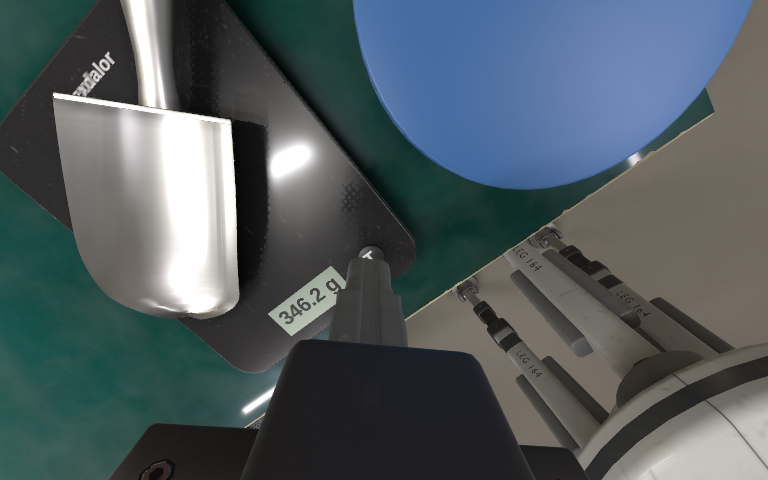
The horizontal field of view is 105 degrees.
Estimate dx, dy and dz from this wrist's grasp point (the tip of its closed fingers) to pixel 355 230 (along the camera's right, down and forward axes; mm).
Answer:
(-10, -24, 25)

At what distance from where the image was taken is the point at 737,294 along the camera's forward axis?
1.090 metres

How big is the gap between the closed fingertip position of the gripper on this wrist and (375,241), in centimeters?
3.2

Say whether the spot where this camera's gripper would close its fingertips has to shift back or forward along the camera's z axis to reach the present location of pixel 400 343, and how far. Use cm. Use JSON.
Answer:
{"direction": "back", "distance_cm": 6.8}

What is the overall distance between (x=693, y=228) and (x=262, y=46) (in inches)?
54.79

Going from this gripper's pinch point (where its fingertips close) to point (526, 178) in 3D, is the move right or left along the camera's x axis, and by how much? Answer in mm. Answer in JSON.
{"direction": "right", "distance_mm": 60}

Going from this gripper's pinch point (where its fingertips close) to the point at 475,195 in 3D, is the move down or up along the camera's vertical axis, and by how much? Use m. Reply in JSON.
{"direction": "up", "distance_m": 0.048}

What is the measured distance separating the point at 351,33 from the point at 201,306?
200 millimetres

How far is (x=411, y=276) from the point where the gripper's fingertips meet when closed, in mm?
64

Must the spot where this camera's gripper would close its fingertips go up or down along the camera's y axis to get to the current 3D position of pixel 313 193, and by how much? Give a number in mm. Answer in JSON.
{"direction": "up", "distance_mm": 47}

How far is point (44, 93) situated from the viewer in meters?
0.164

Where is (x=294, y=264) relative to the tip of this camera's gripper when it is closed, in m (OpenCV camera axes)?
(-0.051, -0.002, 0.032)

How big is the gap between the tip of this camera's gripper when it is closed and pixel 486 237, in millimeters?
96

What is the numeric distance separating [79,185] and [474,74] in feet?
0.619

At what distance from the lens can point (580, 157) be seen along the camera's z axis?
105 millimetres

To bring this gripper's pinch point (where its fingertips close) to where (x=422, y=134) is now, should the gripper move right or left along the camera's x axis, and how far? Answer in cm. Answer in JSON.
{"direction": "right", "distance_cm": 2.2}

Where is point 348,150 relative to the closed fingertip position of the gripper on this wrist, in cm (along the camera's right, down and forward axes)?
(-1.4, -7.6, 2.6)

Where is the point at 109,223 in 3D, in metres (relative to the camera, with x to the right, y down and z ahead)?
(-0.151, -0.009, 0.164)

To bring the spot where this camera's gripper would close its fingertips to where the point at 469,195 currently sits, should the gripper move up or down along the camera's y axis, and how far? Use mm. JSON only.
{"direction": "up", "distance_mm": 48}

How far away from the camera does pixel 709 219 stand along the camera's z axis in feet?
3.263
